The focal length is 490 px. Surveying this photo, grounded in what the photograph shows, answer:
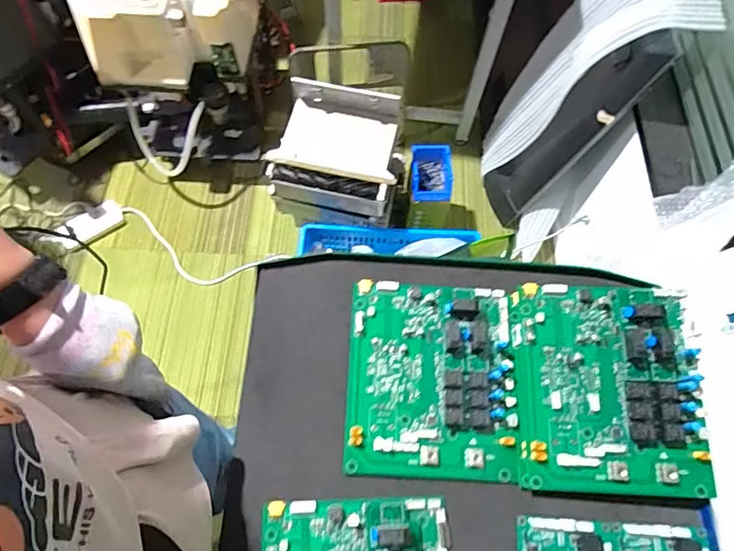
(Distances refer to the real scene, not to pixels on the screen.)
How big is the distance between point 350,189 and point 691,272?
710 millimetres

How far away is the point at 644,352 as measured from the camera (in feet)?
1.594

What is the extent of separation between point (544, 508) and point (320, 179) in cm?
89.3

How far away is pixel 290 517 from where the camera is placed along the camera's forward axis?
45.6cm

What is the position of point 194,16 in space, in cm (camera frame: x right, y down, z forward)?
(-41.1, -61.8, 117.1)

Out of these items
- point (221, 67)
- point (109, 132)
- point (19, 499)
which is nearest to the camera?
point (19, 499)

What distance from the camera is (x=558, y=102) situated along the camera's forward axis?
1.255 meters

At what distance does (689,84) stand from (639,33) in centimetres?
15.3

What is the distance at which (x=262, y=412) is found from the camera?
500mm

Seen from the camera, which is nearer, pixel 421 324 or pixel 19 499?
pixel 19 499

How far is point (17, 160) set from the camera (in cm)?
152.2

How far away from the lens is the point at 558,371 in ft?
1.635

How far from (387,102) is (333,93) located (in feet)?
0.447

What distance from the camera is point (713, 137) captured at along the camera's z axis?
3.560 feet

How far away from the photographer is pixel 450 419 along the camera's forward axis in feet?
1.608

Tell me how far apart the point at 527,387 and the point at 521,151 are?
3.499ft

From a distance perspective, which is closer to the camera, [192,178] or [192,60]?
[192,60]

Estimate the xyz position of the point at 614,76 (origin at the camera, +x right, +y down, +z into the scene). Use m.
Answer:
(0.547, -0.441, 1.101)

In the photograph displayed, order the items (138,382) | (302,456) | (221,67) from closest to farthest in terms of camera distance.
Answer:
(138,382) → (302,456) → (221,67)

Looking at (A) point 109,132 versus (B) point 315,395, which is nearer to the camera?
(B) point 315,395

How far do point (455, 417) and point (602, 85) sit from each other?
97.3 cm

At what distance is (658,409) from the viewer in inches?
18.61

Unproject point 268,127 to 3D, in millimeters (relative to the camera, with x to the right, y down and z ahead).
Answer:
(-326, -487, 1618)
